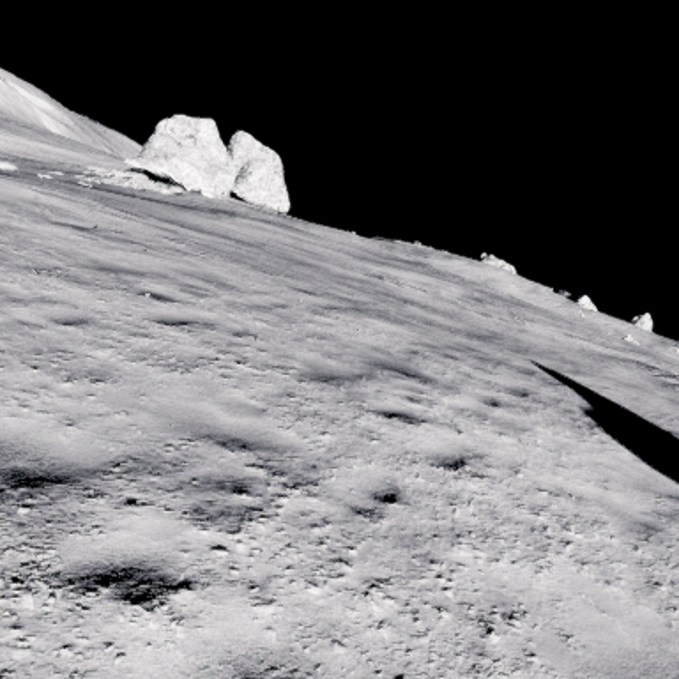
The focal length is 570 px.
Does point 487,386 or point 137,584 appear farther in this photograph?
point 487,386

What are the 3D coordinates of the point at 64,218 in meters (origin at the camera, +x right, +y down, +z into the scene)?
(-5.33, -2.33, 11.72)

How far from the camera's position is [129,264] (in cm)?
984

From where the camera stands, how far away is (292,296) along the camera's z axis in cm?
1137

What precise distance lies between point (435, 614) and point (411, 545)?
2.34ft

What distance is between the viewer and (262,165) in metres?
53.7

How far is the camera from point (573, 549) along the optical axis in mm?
5003

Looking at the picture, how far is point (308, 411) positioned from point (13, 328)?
122 inches

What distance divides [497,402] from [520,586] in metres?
4.82

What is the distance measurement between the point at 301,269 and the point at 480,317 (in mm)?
6377

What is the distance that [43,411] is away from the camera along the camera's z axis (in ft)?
15.4

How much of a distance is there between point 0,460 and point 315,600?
233 centimetres

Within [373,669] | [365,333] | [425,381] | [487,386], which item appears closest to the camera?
[373,669]

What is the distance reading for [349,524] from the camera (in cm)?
437

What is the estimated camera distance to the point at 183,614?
3.12 meters

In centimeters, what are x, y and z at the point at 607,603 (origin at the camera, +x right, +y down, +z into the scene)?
(217, 214, 430)

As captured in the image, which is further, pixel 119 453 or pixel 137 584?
pixel 119 453

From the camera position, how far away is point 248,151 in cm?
5542

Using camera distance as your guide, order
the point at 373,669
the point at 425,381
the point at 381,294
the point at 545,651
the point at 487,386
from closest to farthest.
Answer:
1. the point at 373,669
2. the point at 545,651
3. the point at 425,381
4. the point at 487,386
5. the point at 381,294

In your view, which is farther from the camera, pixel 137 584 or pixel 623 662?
pixel 623 662

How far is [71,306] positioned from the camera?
7111 mm

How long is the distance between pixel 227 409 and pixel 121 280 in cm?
389

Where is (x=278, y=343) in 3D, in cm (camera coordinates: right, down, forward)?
(-84, 9, 820)
